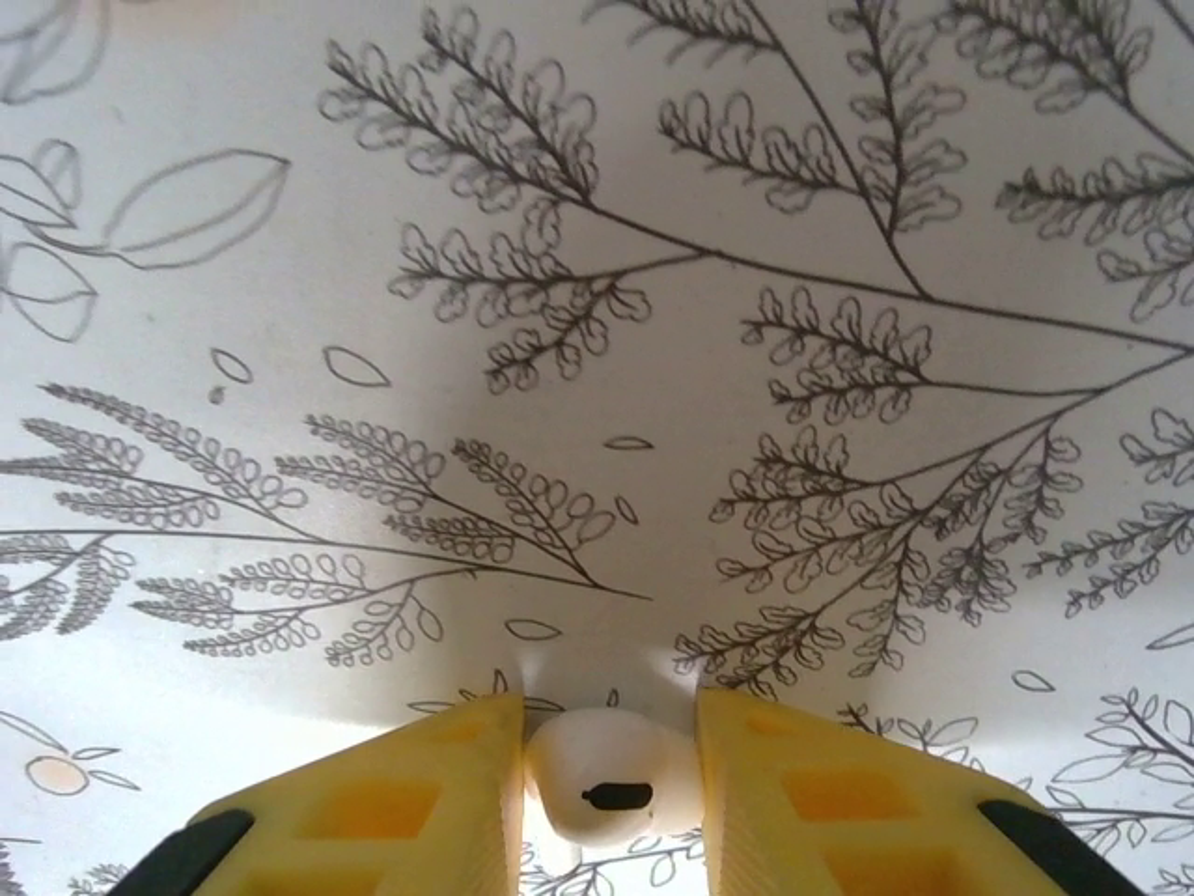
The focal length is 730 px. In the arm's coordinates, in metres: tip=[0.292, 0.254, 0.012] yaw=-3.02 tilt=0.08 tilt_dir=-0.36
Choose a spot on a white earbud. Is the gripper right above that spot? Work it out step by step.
White earbud: pixel (594, 798)
Spot straight below the gripper: (611, 725)
Error right in the image ≈ -0.001 m
Error up in the image ≈ -0.004 m
Image right, in the arm's axes = (cos(yaw), sin(yaw)) = (cos(-3.02), sin(-3.02)) = (-0.993, -0.121)
Image up, in the arm's axes = (-sin(yaw), cos(yaw)) = (0.121, -0.993)
Move = error right · image right + error up · image up = -0.001 · (-0.993, -0.121) + (-0.004) · (0.121, -0.993) = (0.001, 0.004) m
Target = tip + move = (0.292, 0.254) + (0.001, 0.004) = (0.293, 0.258) m
Length of the move = √(0.001² + 0.004²) = 0.004 m
Lined up (within 0.02 m)? 0.004 < 0.02, so yes
